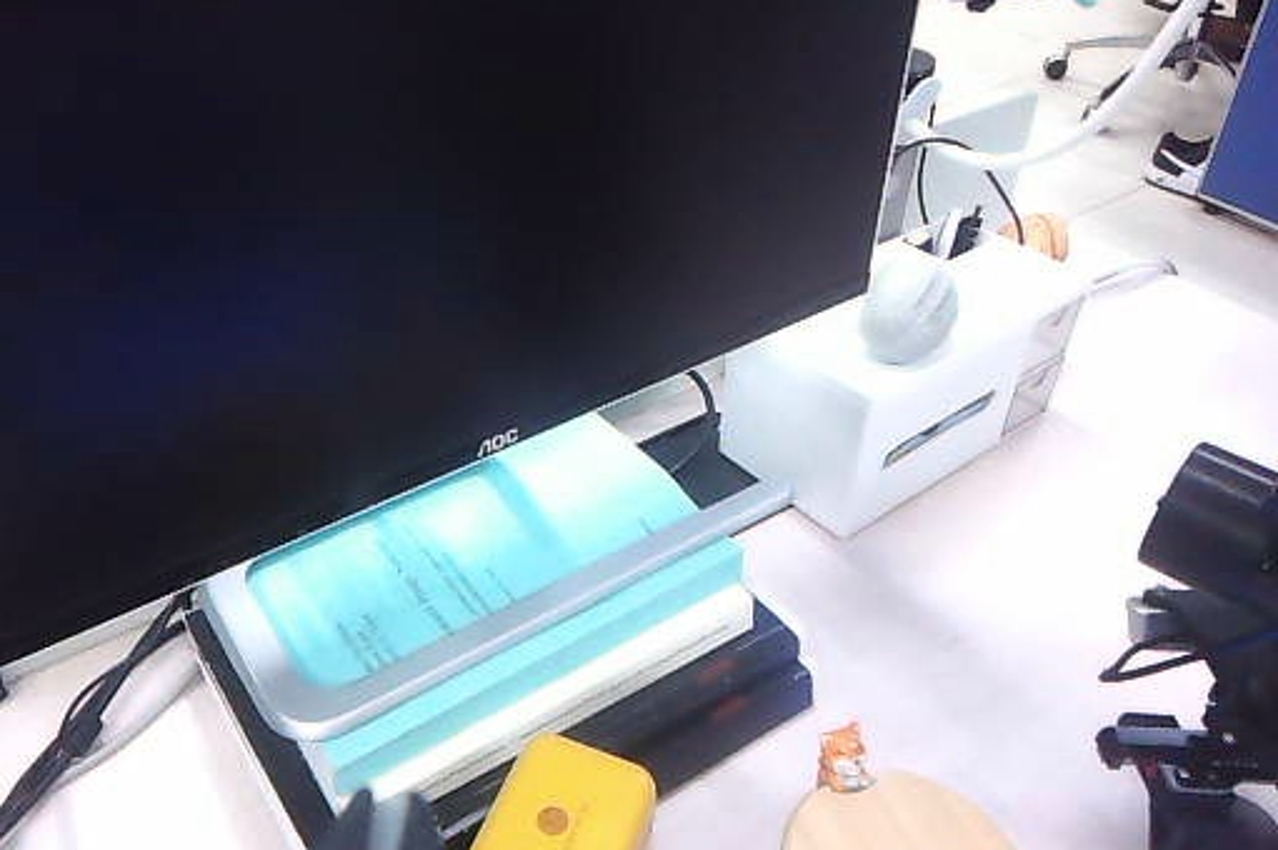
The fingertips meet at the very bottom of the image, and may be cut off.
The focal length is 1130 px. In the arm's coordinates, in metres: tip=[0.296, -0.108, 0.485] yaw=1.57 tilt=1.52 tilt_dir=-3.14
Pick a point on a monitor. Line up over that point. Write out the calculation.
Monitor: at (203, 151)
Spot straight below the gripper: below the image
Error right in the image: about -0.106 m
Error up in the image: about 0.325 m
Image right, in the arm's axes = (cos(yaw), sin(yaw)) = (cos(1.57), sin(1.57)) = (0.001, 1.000)
Image up, in the arm's axes = (-sin(yaw), cos(yaw)) = (-1.000, 0.001)
Move = error right * image right + error up * image up = -0.106 * (0.001, 1.000) + 0.325 * (-1.000, 0.001) = (-0.325, -0.106) m
Goal = tip + move = (0.296, -0.108) + (-0.325, -0.106) = (-0.029, -0.214) m
Distance to move = sqrt((-0.325)^2 + (-0.106)^2) = 0.342 m
Lined up before moving (within 0.02 m)? 0.342 >= 0.02, so no
